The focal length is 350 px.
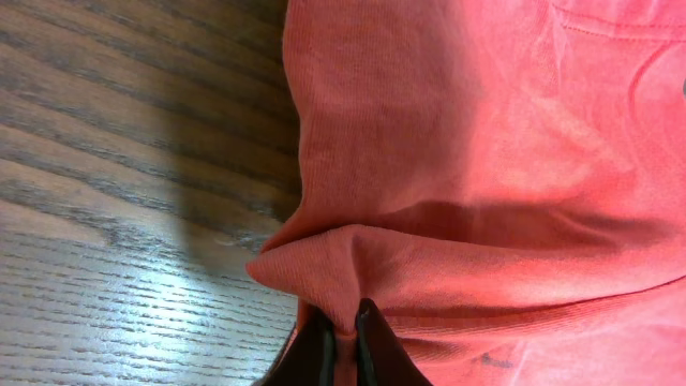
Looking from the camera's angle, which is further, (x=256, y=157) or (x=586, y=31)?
(x=586, y=31)

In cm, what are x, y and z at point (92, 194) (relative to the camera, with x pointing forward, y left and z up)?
(11.0, 8.1, 0.0)

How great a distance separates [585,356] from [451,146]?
14.9 centimetres

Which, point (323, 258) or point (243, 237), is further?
point (243, 237)

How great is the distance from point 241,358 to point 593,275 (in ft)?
0.533

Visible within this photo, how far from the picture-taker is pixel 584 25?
0.148 metres

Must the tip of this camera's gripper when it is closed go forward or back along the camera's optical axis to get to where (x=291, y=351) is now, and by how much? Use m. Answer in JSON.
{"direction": "back", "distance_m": 0.030}

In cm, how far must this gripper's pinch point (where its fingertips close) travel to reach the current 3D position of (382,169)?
5.1

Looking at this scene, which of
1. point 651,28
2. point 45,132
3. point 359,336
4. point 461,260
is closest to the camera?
point 359,336

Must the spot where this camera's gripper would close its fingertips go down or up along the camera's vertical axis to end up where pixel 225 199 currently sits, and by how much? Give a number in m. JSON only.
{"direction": "up", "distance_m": 0.032}

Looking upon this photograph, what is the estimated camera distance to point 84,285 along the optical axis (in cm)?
11.4

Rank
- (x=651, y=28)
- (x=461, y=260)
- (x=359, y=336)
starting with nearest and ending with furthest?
(x=359, y=336) → (x=461, y=260) → (x=651, y=28)

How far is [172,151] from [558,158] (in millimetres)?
157

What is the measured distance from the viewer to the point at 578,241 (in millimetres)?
163

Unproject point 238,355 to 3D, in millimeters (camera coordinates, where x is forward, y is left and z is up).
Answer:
(133, 41, -62)

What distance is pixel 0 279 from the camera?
10.7cm

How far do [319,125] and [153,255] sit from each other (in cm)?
7.2

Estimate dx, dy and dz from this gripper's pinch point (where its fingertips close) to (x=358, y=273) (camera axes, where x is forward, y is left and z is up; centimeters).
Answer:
(2.1, -0.5, 0.7)

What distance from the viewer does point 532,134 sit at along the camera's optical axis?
148 mm

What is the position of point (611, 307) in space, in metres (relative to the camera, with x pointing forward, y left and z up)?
(0.178, -0.138, -0.059)

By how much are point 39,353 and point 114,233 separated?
0.154 feet

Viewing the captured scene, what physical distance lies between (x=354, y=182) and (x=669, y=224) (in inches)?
6.89

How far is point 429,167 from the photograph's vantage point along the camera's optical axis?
13.1 cm

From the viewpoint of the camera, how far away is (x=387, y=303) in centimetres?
12.5

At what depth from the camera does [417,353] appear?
0.136 m

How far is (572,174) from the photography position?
0.515 feet
